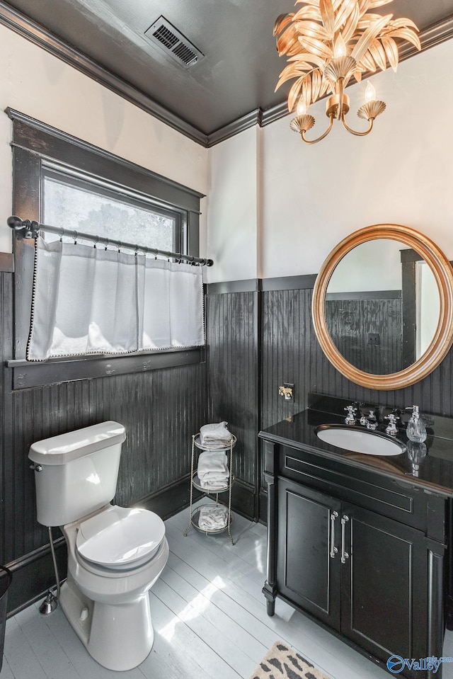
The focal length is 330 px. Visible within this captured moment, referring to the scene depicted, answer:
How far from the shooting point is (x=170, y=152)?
2.32 meters

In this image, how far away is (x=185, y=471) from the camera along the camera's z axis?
249 centimetres

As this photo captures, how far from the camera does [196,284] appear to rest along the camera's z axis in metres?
2.45

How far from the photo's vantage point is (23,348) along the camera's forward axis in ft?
5.38

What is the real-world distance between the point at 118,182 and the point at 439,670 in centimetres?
266

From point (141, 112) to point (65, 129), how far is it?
571 millimetres

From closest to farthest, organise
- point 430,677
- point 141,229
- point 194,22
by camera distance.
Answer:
1. point 430,677
2. point 194,22
3. point 141,229

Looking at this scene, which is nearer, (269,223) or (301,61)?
(301,61)

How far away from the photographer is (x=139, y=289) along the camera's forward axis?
81.4 inches

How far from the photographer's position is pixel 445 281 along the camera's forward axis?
1.57m

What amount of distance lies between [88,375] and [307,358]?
51.3 inches

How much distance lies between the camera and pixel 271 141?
2.25 m

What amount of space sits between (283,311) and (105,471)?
1.40 meters

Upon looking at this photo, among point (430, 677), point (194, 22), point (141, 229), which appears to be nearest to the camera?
point (430, 677)

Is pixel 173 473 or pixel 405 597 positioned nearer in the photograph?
pixel 405 597

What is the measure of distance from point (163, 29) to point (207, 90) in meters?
0.48

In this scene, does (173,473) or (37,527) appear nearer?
(37,527)

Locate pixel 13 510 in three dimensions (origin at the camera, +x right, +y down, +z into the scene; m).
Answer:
(-1.04, 0.83, 1.62)

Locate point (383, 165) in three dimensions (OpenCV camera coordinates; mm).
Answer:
(842, -931, 1779)

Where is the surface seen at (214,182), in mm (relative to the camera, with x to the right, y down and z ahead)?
(-95, -1199, 2539)

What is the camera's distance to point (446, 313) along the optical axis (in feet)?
5.11

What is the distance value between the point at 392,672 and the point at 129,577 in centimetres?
106

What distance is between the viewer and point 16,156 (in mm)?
1596
